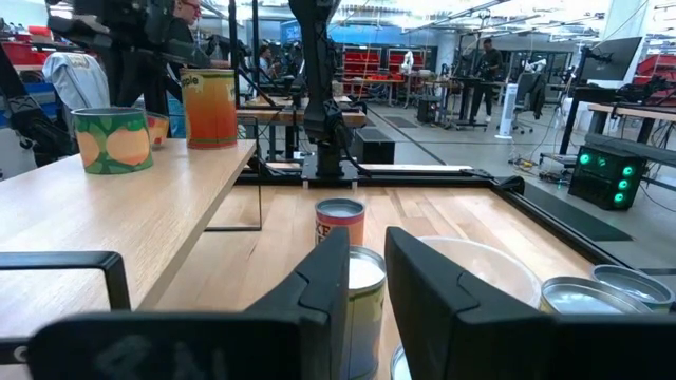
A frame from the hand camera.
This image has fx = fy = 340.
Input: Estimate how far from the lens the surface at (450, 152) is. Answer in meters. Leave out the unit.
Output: 3.86
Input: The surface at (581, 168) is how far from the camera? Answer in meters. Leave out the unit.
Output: 3.43
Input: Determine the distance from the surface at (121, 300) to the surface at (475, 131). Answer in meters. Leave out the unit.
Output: 5.36
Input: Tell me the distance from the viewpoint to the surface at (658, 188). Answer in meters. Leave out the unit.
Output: 3.57
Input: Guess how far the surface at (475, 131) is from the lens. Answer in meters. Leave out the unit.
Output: 5.00
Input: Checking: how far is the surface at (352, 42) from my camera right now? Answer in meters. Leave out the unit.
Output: 4.64
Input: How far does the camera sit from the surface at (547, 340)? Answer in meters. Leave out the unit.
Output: 0.04
